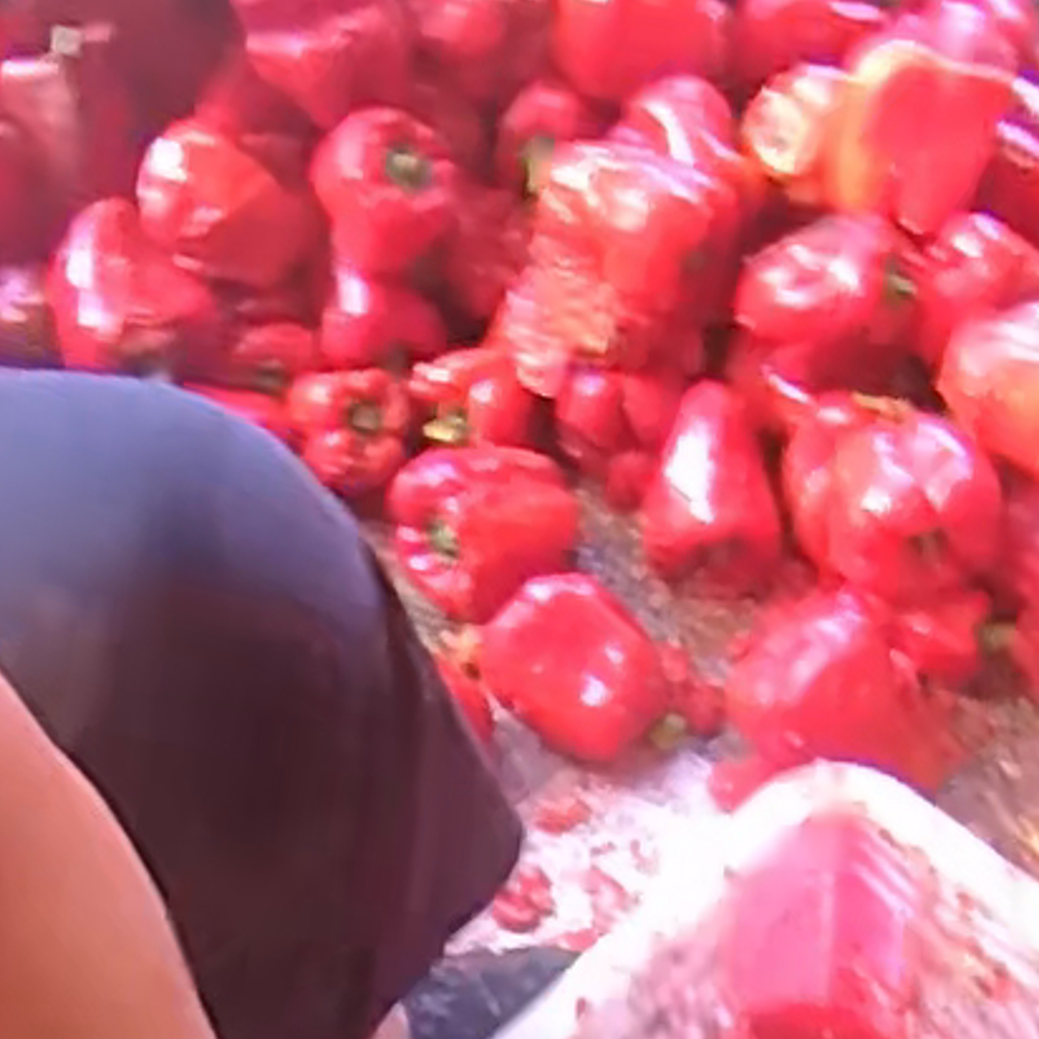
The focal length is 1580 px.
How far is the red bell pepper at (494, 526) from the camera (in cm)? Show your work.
Edges: (387, 536), (580, 536)
Actual size ≈ 10.9 cm
Size in the image = 580 - 387 = 193 px
Depth = focal length · actual size / size in the image = 1580 · 10.9 / 193 = 89.2 cm
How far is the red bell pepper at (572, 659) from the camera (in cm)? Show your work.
Edges: (505, 604), (648, 746)
Actual size ≈ 11.0 cm
Size in the image = √((648 - 505)² + (746 - 604)²) = 202 px
Depth = focal length · actual size / size in the image = 1580 · 11.0 / 202 = 86.0 cm
